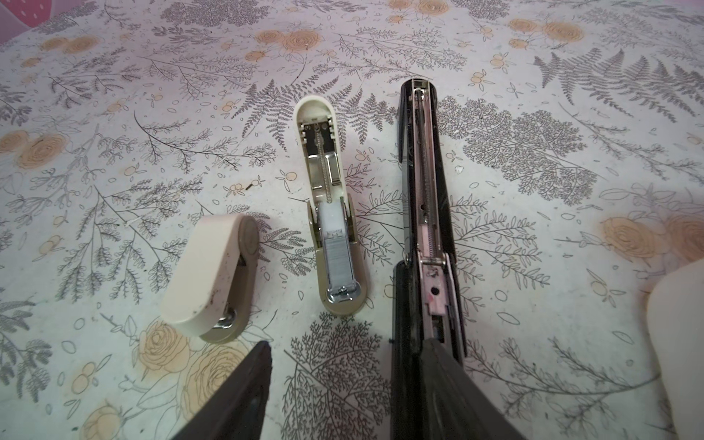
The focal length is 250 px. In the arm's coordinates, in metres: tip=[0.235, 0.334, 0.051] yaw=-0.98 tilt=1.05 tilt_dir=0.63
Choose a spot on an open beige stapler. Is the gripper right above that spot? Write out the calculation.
Open beige stapler: at (331, 213)
Spot straight below the gripper: (349, 362)
Error right in the picture: about -0.009 m
Error up in the picture: about 0.071 m
Picture right, in the arm's axes = (cos(yaw), sin(yaw)) = (cos(-0.98), sin(-0.98)) = (0.557, -0.830)
Picture up, in the arm's axes = (-sin(yaw), cos(yaw)) = (0.830, 0.557)
Move = error right * picture right + error up * picture up = -0.009 * (0.557, -0.830) + 0.071 * (0.830, 0.557) = (0.054, 0.047) m
New position = tip + move = (0.235, 0.334) + (0.054, 0.047) = (0.289, 0.381) m
Distance to move = sqrt(0.054^2 + 0.047^2) = 0.072 m
Lined up (within 0.02 m)? 0.072 >= 0.02, so no
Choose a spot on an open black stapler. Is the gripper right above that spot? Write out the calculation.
Open black stapler: at (426, 191)
Spot straight below the gripper: (349, 362)
Error right in the picture: about 0.048 m
Error up in the picture: about 0.080 m
Picture right, in the arm's axes = (cos(yaw), sin(yaw)) = (cos(-0.98), sin(-0.98)) = (0.557, -0.830)
Picture up, in the arm's axes = (-sin(yaw), cos(yaw)) = (0.830, 0.557)
Move = error right * picture right + error up * picture up = 0.048 * (0.557, -0.830) + 0.080 * (0.830, 0.557) = (0.093, 0.005) m
New position = tip + move = (0.235, 0.334) + (0.093, 0.005) = (0.328, 0.339) m
Distance to move = sqrt(0.093^2 + 0.005^2) = 0.093 m
Lined up (within 0.02 m)? 0.093 >= 0.02, so no
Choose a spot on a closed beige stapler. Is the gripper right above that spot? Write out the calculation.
Closed beige stapler: at (205, 274)
Spot straight below the gripper: (349, 362)
Error right in the picture: about -0.066 m
Error up in the picture: about 0.032 m
Picture right, in the arm's axes = (cos(yaw), sin(yaw)) = (cos(-0.98), sin(-0.98)) = (0.557, -0.830)
Picture up, in the arm's axes = (-sin(yaw), cos(yaw)) = (0.830, 0.557)
Move = error right * picture right + error up * picture up = -0.066 * (0.557, -0.830) + 0.032 * (0.830, 0.557) = (-0.010, 0.073) m
New position = tip + move = (0.235, 0.334) + (-0.010, 0.073) = (0.225, 0.407) m
Distance to move = sqrt((-0.010)^2 + 0.073^2) = 0.074 m
Lined up (within 0.02 m)? 0.074 >= 0.02, so no
